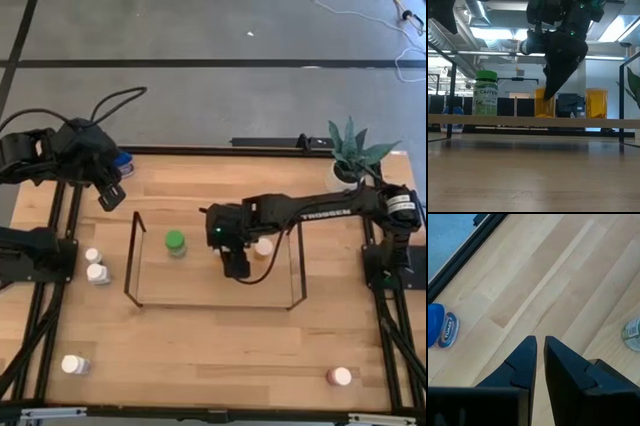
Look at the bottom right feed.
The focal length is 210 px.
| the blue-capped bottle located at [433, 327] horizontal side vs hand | left |
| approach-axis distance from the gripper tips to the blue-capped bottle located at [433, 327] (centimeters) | 19.1 |
